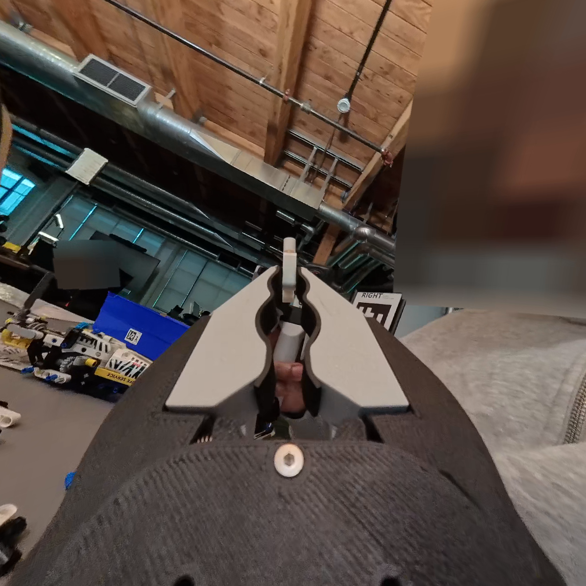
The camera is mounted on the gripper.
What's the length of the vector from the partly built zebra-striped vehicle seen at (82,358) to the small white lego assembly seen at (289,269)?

10.5in

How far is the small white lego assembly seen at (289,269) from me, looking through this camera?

5.5in

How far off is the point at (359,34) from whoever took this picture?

79.9in

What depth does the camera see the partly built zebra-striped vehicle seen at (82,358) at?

10.3in

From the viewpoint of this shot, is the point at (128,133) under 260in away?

yes

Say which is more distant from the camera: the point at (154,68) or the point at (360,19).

the point at (154,68)

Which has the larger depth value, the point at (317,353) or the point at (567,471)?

the point at (567,471)

